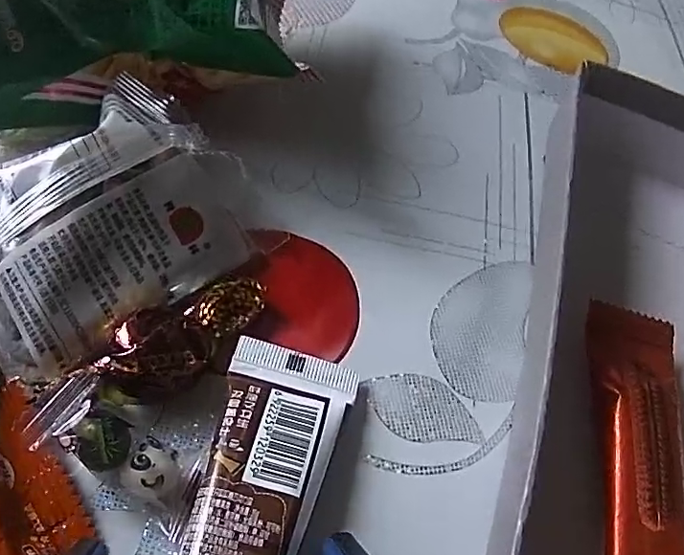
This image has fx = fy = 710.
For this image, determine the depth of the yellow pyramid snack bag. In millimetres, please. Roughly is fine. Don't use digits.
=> Not in the image.
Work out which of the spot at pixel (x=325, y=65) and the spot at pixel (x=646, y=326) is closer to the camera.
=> The spot at pixel (x=646, y=326).
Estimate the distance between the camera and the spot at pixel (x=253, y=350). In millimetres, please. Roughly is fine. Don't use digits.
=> One hundred ninety-two millimetres.
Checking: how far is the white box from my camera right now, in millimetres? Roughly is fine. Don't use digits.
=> One hundred sixty-six millimetres.
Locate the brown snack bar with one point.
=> (x=237, y=549)
